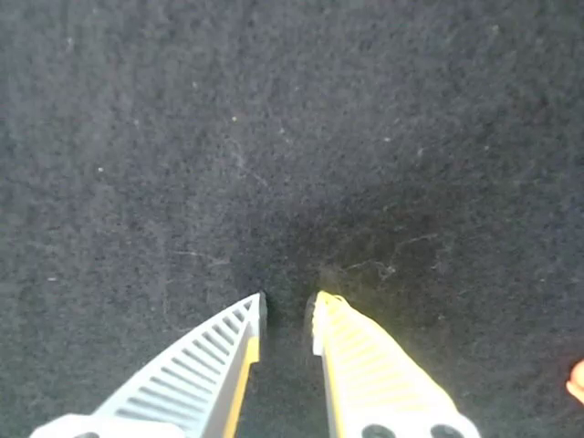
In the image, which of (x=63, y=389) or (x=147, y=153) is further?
(x=63, y=389)

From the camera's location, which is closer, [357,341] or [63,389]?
[357,341]

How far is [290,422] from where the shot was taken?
165mm

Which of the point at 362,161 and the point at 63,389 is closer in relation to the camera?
the point at 362,161

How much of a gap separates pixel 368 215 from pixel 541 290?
62mm

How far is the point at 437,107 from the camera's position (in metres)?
0.108

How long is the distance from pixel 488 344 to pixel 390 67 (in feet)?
0.325

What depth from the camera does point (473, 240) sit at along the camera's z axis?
12.4 centimetres

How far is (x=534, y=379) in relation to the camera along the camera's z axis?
14.8 centimetres

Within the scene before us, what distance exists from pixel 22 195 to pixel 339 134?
3.87 inches

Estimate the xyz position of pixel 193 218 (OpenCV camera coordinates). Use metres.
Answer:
(-0.027, 0.001, 0.127)

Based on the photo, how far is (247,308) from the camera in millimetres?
115

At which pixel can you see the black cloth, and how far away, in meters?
[274, 137], 0.114 meters

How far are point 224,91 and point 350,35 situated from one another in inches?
1.39

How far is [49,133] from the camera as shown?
0.389ft

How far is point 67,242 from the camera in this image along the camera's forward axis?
134 mm

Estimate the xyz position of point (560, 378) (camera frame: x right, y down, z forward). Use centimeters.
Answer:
(9.9, 5.8, 14.7)

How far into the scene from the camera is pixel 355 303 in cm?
13.7
